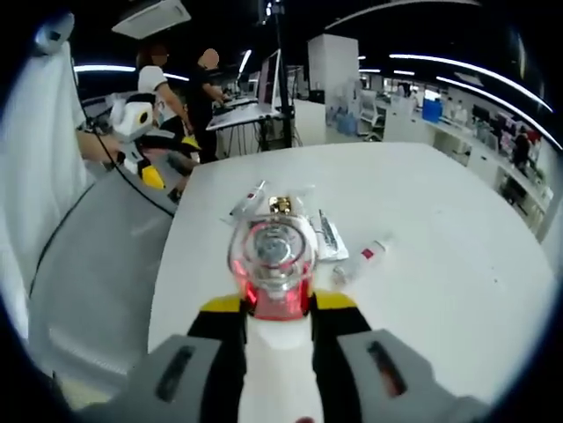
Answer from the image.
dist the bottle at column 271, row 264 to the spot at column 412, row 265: 0.266m
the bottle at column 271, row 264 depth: 0.085m
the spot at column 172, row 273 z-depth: 0.253m
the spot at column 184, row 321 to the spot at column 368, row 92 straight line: 3.773m
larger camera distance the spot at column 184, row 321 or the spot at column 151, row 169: the spot at column 151, row 169
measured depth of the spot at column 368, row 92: 2.606m
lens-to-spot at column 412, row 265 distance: 0.229m
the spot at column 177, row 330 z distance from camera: 0.178m
